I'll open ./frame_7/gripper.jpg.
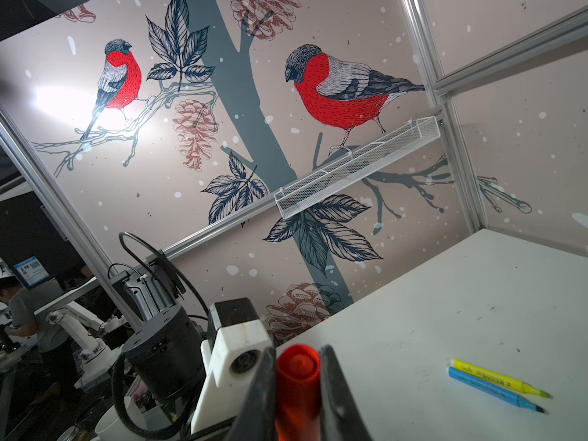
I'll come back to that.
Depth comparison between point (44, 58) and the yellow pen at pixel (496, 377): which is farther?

point (44, 58)

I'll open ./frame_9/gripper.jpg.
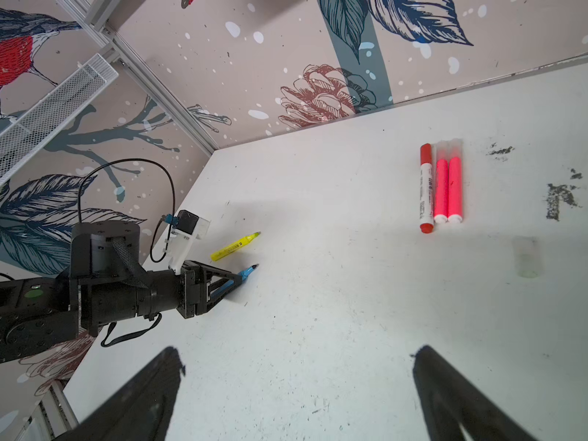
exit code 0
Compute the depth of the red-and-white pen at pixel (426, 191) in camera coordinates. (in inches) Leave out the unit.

13.3

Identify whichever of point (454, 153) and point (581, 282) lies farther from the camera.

point (454, 153)

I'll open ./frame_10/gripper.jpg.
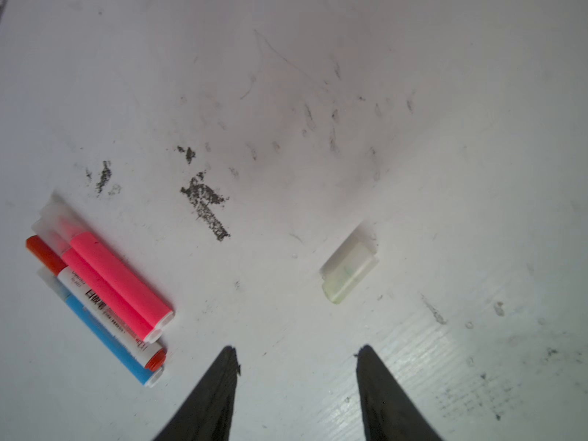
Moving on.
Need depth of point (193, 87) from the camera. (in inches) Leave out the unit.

6.5

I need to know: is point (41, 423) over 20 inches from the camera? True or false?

False

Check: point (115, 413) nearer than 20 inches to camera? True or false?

True

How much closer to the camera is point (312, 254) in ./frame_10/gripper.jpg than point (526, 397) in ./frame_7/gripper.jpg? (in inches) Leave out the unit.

7.8

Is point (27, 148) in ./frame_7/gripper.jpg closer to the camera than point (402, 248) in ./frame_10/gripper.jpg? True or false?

False

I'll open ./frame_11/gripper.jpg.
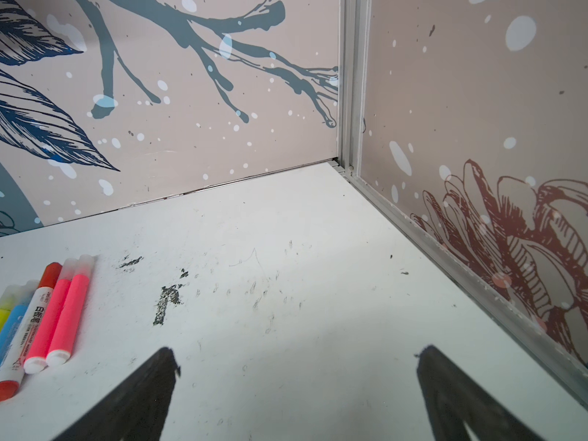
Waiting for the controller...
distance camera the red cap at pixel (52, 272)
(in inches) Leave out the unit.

11.4

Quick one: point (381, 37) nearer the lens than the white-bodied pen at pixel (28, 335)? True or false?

False

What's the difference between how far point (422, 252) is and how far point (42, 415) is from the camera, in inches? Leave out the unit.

3.7

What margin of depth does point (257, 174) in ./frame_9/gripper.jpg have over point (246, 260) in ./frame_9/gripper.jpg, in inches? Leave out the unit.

5.8

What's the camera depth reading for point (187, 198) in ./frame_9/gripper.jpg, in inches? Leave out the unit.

30.3

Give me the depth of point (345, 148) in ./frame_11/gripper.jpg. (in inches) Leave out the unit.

20.1

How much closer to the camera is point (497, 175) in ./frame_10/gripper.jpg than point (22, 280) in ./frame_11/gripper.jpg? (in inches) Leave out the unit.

7.1

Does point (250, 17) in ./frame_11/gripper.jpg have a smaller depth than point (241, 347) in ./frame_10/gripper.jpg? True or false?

False

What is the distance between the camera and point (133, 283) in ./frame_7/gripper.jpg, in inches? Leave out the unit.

16.6

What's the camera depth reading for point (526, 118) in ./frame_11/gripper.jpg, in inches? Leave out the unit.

8.3

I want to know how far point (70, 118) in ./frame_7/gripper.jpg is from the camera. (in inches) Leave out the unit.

24.0

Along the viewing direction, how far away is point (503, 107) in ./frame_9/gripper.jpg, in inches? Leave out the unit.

14.3

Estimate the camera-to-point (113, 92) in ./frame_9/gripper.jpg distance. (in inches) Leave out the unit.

27.0

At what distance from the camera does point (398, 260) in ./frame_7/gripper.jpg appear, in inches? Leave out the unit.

31.2

